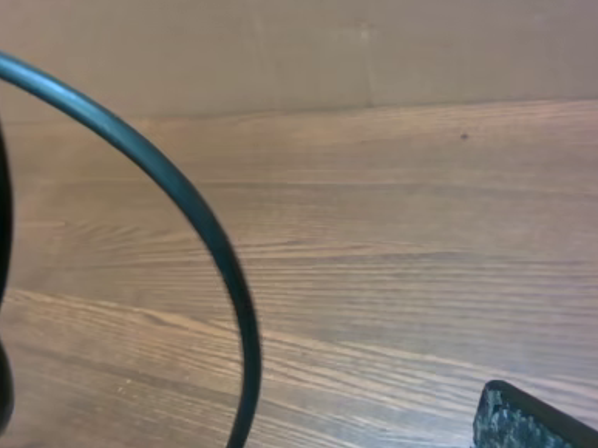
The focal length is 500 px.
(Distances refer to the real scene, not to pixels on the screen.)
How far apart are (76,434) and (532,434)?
0.49m

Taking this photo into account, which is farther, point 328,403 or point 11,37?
point 11,37

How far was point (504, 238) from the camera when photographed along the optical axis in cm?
53.0

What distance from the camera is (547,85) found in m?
0.65

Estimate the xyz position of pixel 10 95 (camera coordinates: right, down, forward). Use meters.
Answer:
(-0.565, -0.253, 0.912)

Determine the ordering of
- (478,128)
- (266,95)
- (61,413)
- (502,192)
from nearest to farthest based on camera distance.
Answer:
(61,413) < (502,192) < (478,128) < (266,95)

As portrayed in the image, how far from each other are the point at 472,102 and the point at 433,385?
1.321ft

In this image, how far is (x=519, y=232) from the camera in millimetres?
532

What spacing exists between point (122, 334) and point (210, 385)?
131mm

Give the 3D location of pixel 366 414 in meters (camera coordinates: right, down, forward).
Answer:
(0.055, 0.160, 0.432)

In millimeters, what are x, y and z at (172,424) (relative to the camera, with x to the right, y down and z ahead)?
(-118, 186, 455)

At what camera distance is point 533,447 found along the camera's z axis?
0.08 meters

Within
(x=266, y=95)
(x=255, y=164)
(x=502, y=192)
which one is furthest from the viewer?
(x=266, y=95)

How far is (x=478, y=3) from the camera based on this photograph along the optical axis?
601 millimetres

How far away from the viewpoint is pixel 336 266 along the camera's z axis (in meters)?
0.55

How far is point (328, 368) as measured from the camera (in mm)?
468

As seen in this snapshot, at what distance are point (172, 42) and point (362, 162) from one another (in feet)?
1.13

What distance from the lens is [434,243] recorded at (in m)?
0.54

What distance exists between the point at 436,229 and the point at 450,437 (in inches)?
8.63

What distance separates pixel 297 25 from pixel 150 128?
12.25 inches

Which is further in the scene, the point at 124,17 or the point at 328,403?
the point at 124,17

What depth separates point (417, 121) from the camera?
68.9 cm

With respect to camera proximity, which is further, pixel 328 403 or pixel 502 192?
pixel 502 192
